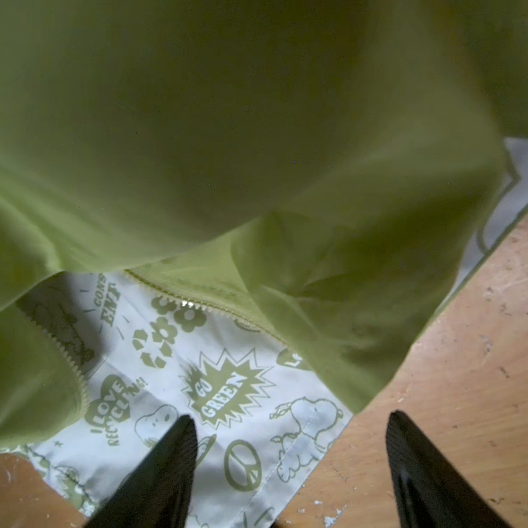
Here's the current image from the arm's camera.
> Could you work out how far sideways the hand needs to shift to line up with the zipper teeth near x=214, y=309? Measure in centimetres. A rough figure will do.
4 cm left
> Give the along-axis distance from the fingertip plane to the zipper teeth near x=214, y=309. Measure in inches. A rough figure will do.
3 in
